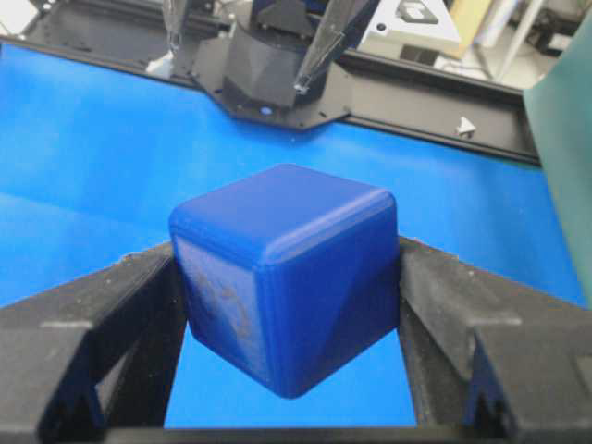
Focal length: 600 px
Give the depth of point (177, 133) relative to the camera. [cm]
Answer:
66.4 centimeters.
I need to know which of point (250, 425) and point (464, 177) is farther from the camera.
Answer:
Point (464, 177).
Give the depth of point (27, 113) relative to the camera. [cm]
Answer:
63.4 centimeters.
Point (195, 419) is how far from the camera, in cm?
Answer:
44.2 centimeters.
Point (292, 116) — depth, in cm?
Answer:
70.9 centimeters.
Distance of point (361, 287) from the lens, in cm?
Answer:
13.0 centimeters.
